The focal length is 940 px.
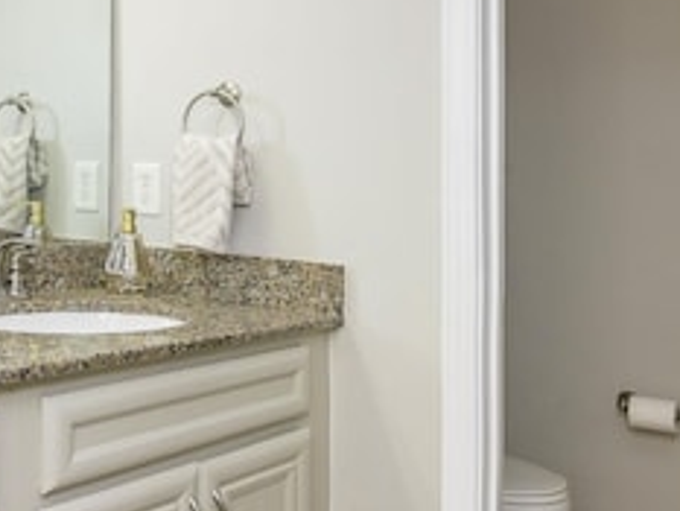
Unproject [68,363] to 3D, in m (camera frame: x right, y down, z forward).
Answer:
(-0.36, 0.14, 1.20)

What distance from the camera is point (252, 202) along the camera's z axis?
6.21ft

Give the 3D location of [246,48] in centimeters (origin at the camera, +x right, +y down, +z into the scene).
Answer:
(-19, -42, 188)

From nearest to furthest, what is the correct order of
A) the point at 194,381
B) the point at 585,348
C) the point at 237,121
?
the point at 194,381, the point at 237,121, the point at 585,348

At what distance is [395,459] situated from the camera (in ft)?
5.80

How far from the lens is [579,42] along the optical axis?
2.59 metres

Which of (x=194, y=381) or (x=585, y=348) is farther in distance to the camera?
(x=585, y=348)

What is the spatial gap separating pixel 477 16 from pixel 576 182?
3.57 ft

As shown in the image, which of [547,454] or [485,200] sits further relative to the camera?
[547,454]

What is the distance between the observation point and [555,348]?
8.74 feet

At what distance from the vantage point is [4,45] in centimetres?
192

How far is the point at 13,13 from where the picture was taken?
1.94 metres

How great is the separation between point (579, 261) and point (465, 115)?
1099mm

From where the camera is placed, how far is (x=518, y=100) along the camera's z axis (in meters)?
2.68

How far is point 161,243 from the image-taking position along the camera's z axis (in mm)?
2018

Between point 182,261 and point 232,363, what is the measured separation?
1.59 feet

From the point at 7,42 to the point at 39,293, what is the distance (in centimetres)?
54

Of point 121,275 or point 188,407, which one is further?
point 121,275

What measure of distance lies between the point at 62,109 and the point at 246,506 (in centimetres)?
97

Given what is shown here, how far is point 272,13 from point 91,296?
27.2 inches

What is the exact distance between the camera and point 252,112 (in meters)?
1.88

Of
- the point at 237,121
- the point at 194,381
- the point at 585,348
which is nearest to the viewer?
the point at 194,381

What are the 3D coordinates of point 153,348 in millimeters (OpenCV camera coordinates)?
(-275, 136, 1359)
